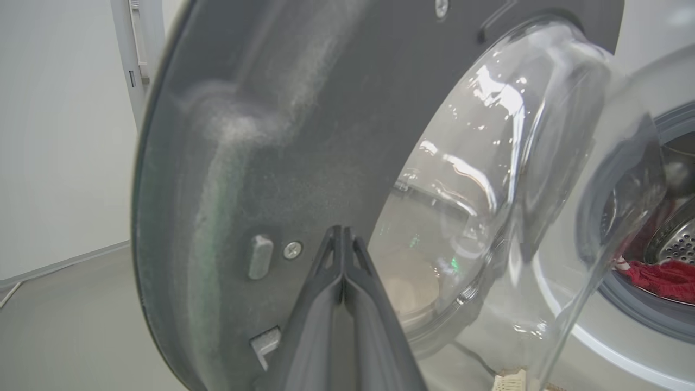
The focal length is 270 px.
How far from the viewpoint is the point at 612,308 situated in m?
0.378

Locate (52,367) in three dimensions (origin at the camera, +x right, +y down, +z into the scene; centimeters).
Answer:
(-51.7, 27.3, 43.5)

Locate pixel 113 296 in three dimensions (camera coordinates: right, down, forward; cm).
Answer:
(-51.8, 18.7, 57.4)

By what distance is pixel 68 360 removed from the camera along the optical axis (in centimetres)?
45.1

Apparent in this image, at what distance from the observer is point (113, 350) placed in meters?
0.485

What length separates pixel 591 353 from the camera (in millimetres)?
398

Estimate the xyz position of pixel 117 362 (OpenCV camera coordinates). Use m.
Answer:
(-0.421, 0.276, 0.470)

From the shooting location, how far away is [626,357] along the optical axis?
37.7 centimetres

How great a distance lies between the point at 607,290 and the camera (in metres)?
0.376

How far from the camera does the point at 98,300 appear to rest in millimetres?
558

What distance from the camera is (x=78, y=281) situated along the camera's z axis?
58.3 centimetres

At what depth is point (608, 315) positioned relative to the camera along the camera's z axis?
0.385m
